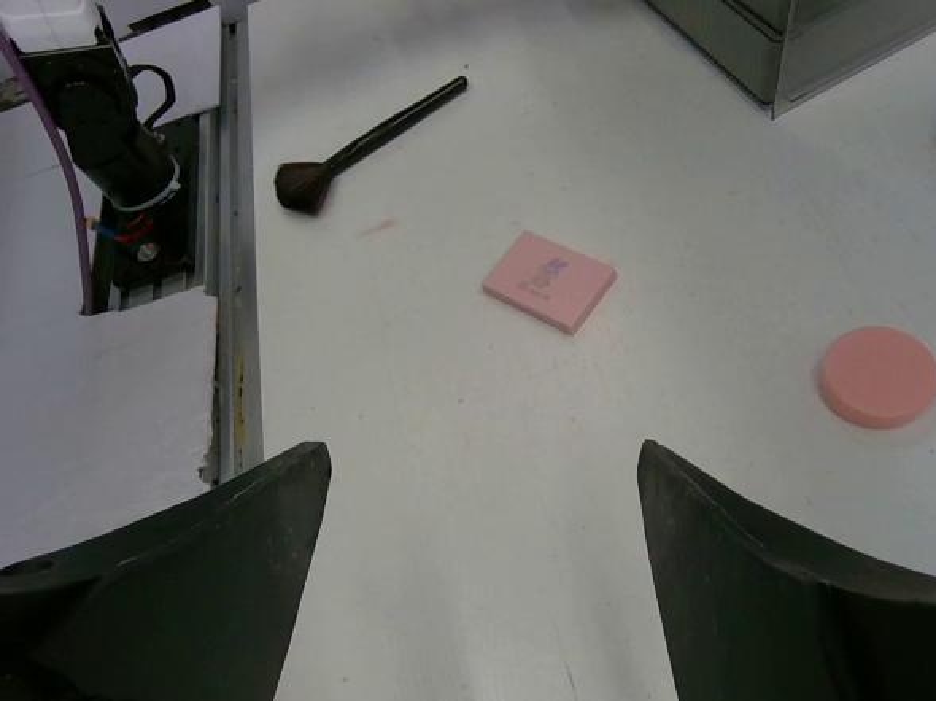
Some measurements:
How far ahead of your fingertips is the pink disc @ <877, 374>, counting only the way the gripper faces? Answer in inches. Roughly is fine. 5
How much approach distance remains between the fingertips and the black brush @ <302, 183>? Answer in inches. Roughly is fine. 14
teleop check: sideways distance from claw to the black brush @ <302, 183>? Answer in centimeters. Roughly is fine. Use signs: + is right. -16
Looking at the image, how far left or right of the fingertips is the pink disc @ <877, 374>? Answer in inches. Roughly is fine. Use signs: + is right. 8
